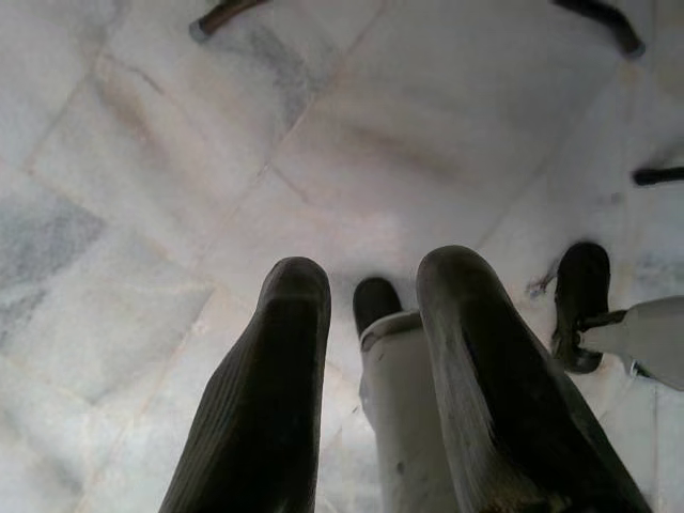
How far off is the spot at pixel column 149, row 15 from whoever took this picture?
[a] 212.1cm
[b] 113.9cm
[c] 61.1cm
[d] 395.1cm
Answer:
[c] 61.1cm
From the viewpoint of this shot, is the spot at pixel column 90, row 238 under 50cm away?
[a] Yes
[b] No
Answer:
[b] No
How far off is the spot at pixel column 9, row 108 from whoever took this picture?
[a] 61.4cm
[b] 38.3cm
Answer:
[a] 61.4cm
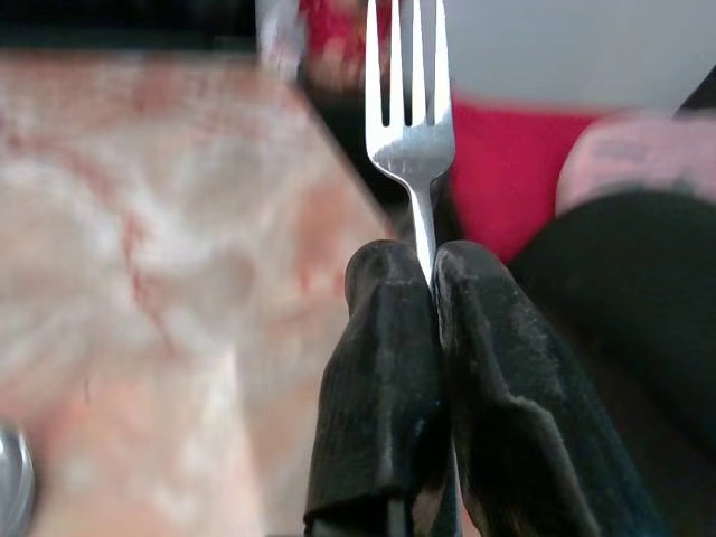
How far off is the spot at pixel column 110, row 440 from whoever took this picture?
[a] 19.4cm
[b] 6.2cm
[c] 11.0cm
Answer:
[a] 19.4cm
From the viewpoint of this shot, is the spot at pixel column 285, row 269 under 50cm away?
[a] Yes
[b] No
Answer:
[a] Yes
How far off is the spot at pixel column 237, row 138 from whoever took this picture?
[a] 126.7cm
[b] 77.4cm
[c] 47.3cm
[d] 28.9cm
Answer:
[c] 47.3cm
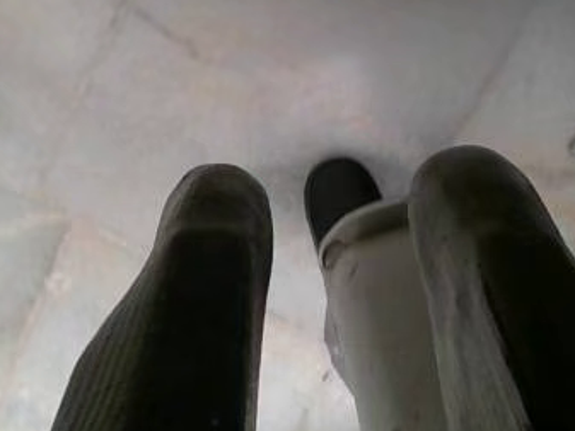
How far off is the spot at pixel column 531, row 92 from whoever took this picture?
[a] 121.7cm
[b] 62.0cm
Answer:
[b] 62.0cm
From the viewpoint of this shot, is the spot at pixel column 41, row 397 under 120cm away?
[a] Yes
[b] No
Answer:
[a] Yes
How far off is the spot at pixel column 226, row 7 from whoever took this picture?
[a] 13.5cm
[b] 126.7cm
[c] 28.4cm
[d] 60.0cm
Answer:
[d] 60.0cm
